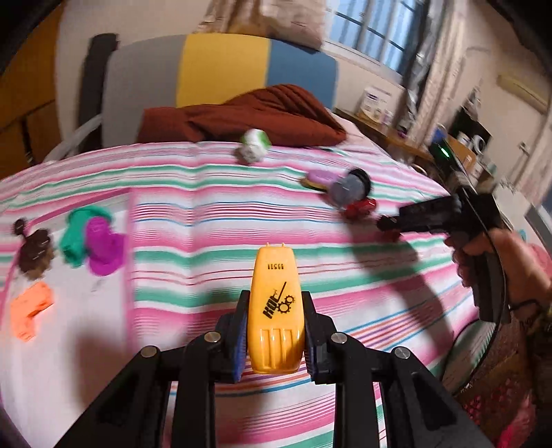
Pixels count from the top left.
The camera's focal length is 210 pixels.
Guess how far the striped bedspread at (207,221) is from the lens. In inches, please.
9.4 inches
Guess how far the rust-brown quilt at (255,115) is from the lens. In inches, please.
16.8 inches
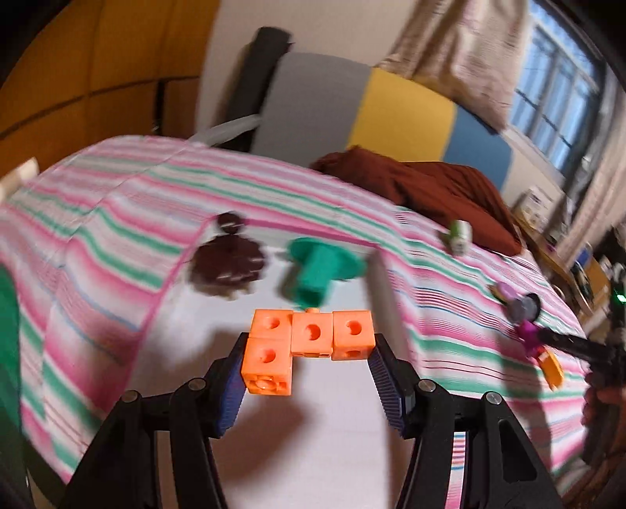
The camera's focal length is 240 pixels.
Guess how far pixel (284,269) is from the lens. In inches, please.
9.3 inches
Guess how far the orange blocks at (309,341) is from the lens. In inches, please.
4.2 inches
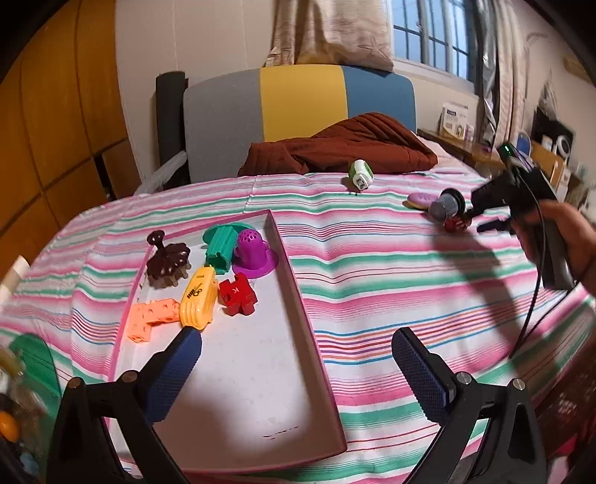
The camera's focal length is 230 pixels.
Guess how far the tray floor at (238,372) is from the lens. In inches, please.
6.9 inches
Guess how far the striped sheet at (391,268) is from the lens. In inches, please.
10.3 inches
